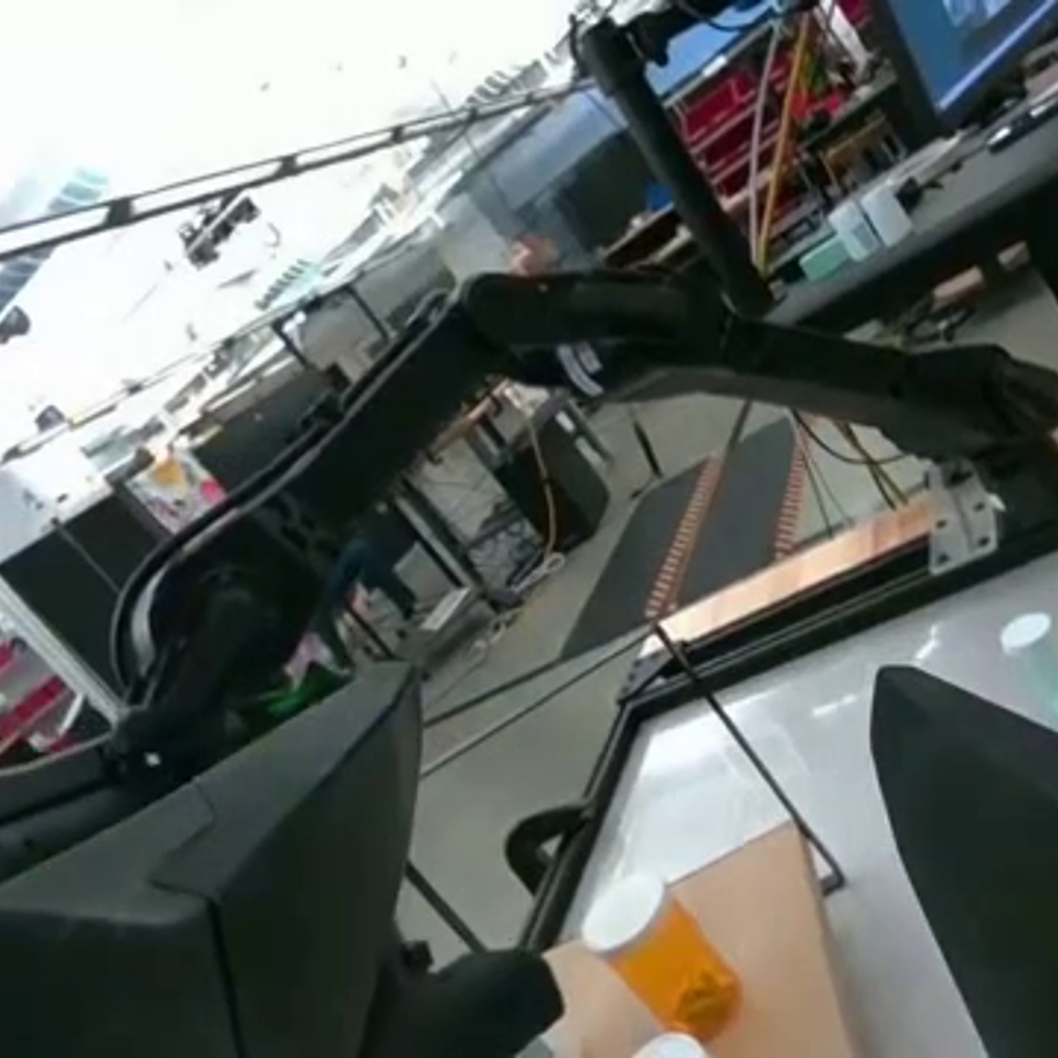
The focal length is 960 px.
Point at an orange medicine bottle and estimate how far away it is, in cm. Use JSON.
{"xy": [645, 936], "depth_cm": 41.0}
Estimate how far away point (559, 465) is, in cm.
471.7
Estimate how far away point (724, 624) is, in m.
0.837
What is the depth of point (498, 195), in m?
4.912
